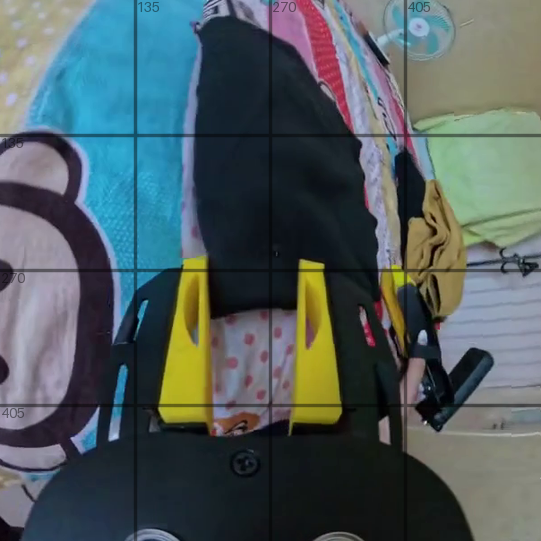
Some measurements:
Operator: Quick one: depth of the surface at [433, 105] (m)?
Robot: ~1.482 m.
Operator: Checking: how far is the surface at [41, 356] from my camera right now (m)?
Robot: ~0.080 m.
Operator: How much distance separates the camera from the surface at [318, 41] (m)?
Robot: ~0.405 m.
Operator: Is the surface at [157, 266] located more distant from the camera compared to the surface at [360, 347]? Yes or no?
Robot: Yes.
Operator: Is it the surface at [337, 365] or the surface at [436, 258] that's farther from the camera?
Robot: The surface at [436, 258].
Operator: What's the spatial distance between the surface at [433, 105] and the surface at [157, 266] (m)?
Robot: ~2.286 m.
